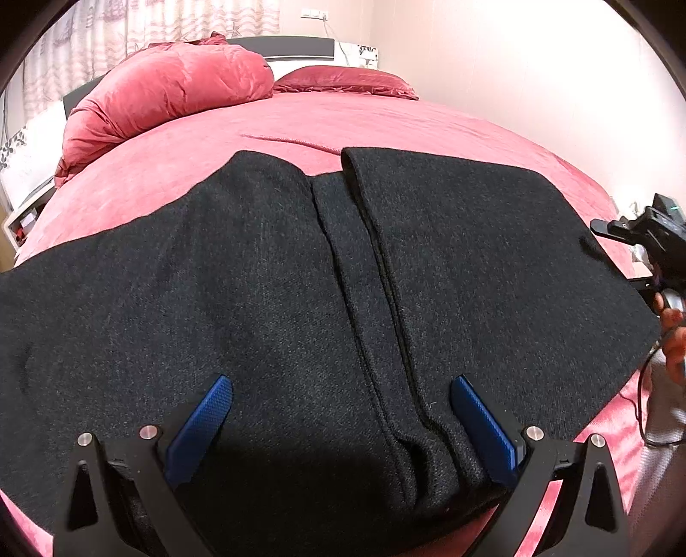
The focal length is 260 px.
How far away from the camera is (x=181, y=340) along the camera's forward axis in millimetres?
105

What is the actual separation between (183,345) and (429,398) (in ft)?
0.36

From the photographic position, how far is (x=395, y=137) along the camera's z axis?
15.67 inches

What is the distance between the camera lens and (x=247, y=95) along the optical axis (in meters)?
0.69

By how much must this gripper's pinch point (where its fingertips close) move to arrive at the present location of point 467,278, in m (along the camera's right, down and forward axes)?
(0.072, -0.045, 0.002)

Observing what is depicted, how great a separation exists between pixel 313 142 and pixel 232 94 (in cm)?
66.1

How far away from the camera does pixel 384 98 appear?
831 mm

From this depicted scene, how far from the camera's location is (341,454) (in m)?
0.08

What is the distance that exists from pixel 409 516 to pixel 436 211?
16.7cm

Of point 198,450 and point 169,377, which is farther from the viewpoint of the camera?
point 169,377

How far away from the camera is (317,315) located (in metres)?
0.12

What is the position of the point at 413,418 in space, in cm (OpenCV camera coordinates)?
(3.0, 4.9, 9.3)

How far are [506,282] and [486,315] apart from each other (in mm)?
32

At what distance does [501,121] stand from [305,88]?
136.0cm

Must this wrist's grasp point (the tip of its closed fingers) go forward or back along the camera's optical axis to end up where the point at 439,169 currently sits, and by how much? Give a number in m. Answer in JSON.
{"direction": "forward", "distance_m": 0.051}

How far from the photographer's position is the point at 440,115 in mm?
694

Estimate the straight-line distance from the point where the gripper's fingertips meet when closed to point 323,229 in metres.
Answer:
0.08

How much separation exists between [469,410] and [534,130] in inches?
78.72

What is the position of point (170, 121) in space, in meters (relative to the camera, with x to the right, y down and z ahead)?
(-0.568, -0.591, 0.593)

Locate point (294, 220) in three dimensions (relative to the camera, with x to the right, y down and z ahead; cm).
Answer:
(-2.7, -4.6, 15.1)

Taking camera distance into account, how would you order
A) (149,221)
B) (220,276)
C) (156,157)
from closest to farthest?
(220,276)
(149,221)
(156,157)

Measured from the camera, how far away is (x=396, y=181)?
0.17 meters

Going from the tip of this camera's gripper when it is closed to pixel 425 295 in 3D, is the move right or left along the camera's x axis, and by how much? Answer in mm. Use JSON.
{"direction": "right", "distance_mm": 42}

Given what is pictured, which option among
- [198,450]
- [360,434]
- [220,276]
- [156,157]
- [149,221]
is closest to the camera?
[198,450]

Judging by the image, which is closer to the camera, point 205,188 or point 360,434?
point 360,434

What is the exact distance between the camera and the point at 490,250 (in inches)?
5.70
